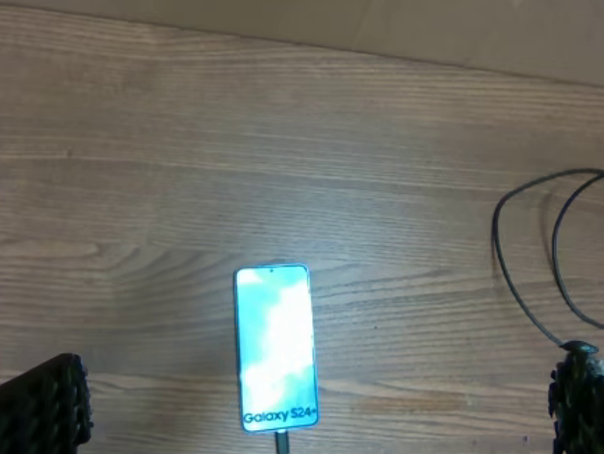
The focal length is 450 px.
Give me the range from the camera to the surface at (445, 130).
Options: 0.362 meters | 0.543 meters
0.543 meters
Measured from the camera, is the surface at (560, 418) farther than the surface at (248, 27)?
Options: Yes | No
No
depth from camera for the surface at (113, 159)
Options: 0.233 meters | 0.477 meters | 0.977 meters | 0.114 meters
0.477 meters
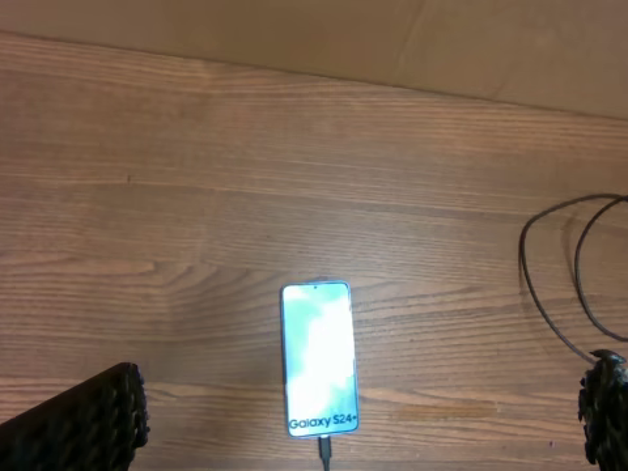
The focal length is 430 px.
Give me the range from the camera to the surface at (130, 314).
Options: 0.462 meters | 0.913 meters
0.462 meters
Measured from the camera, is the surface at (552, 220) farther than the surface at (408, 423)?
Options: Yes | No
Yes
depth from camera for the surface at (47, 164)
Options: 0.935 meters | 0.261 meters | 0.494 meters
0.494 meters
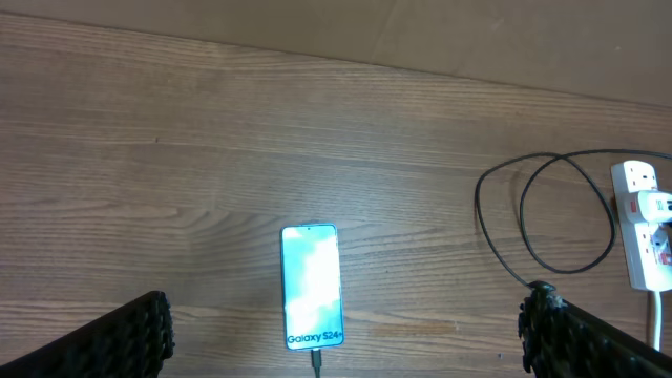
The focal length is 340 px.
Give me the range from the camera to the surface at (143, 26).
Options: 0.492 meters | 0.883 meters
0.492 meters
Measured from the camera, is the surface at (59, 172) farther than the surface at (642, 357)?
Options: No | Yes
Yes
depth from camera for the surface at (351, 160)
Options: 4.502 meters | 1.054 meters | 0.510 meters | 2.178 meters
0.510 meters
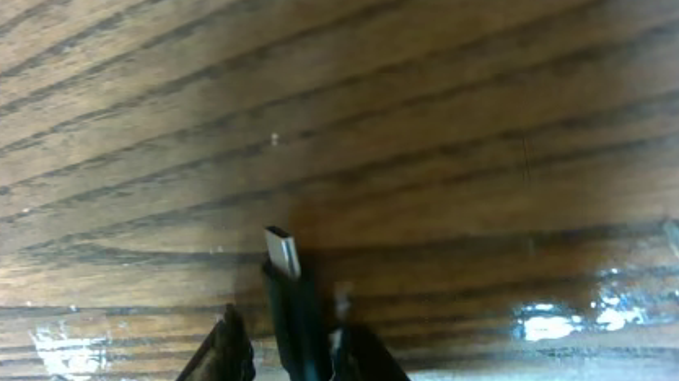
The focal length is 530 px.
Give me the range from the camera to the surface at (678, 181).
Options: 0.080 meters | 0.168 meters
0.080 meters
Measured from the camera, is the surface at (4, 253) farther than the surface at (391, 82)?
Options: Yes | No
Yes
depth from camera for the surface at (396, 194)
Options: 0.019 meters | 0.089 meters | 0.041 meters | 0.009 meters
0.089 meters
